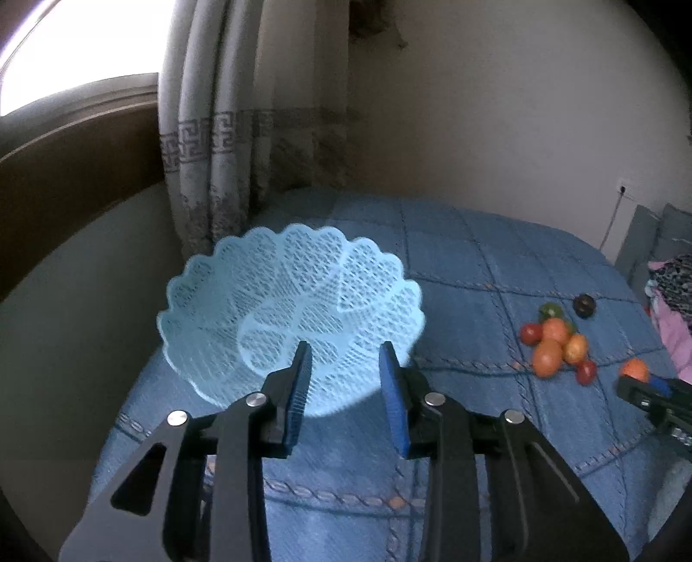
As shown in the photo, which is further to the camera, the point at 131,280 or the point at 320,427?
the point at 131,280

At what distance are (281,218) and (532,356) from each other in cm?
39.7

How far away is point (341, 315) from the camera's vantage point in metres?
0.26

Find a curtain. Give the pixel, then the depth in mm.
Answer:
[216, 151], 245 mm

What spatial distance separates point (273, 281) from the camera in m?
0.28

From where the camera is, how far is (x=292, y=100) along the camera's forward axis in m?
0.47

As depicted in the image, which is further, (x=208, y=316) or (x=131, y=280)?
(x=131, y=280)

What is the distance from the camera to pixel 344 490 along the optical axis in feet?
0.45

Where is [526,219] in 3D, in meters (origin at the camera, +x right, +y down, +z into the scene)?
(0.938, -0.325, 1.098)

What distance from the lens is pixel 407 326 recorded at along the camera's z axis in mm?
199

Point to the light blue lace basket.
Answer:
[289, 302]

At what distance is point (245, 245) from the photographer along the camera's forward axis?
0.27 m

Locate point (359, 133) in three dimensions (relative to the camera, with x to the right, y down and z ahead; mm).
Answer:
(71, -661, 1044)

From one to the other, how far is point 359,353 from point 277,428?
15.7cm

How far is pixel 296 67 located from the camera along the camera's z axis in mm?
419

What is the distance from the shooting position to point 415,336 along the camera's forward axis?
18.0 centimetres

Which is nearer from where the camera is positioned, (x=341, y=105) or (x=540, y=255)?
(x=540, y=255)

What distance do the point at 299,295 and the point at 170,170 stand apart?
21.4 cm

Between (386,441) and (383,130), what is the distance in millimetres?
1166
